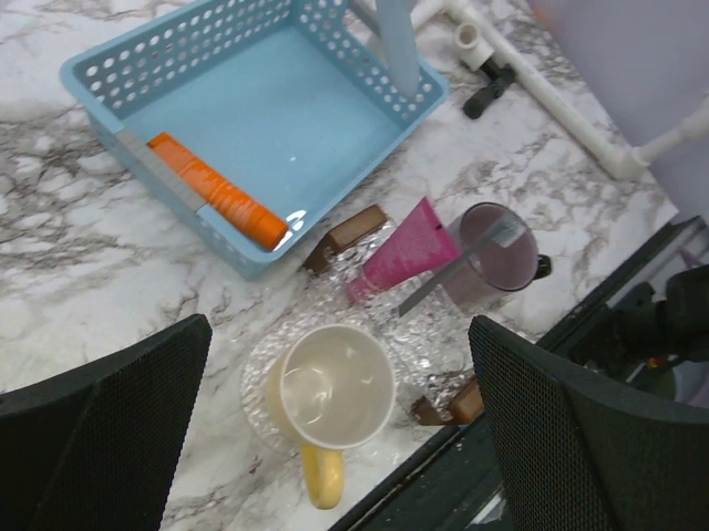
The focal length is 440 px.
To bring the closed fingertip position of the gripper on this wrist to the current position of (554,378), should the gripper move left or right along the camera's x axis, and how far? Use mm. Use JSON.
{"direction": "right", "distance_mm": 47}

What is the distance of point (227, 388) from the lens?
0.356 m

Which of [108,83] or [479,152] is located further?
[479,152]

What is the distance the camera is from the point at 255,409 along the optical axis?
359mm

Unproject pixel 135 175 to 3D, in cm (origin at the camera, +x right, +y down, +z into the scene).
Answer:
(-19.7, -8.4, 38.1)

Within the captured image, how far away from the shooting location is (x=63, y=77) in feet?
1.012

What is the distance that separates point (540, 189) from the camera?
0.588 meters

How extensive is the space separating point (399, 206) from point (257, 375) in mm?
239

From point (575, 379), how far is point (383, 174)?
42.6cm

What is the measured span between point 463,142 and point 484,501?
0.415 m

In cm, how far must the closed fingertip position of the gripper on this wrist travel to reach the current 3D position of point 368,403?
18.7

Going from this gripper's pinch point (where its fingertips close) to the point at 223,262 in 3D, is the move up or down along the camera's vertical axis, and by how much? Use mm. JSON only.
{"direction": "up", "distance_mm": 26}

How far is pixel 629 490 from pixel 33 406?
9.7 cm

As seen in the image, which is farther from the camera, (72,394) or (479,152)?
(479,152)

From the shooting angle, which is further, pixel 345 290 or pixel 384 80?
pixel 384 80

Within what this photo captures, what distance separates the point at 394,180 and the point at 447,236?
0.227m

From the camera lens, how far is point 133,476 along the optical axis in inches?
3.98

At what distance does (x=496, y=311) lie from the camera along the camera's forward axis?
48.9 centimetres

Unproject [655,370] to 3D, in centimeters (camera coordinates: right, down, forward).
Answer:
(38.1, 12.7, 55.0)

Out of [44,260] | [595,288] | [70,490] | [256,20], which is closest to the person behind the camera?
[70,490]

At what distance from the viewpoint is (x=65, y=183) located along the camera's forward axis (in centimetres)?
36.2

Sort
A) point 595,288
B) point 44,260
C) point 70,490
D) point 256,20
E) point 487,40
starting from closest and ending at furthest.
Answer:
point 70,490, point 44,260, point 256,20, point 595,288, point 487,40

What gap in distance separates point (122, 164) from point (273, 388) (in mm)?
250

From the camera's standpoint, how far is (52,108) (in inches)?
14.90

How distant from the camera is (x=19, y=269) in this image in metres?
0.329

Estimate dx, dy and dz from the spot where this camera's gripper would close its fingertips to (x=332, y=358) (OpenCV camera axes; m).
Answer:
(-0.014, 0.052, 0.201)

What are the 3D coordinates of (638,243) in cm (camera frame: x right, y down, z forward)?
(41.2, -4.0, 63.2)
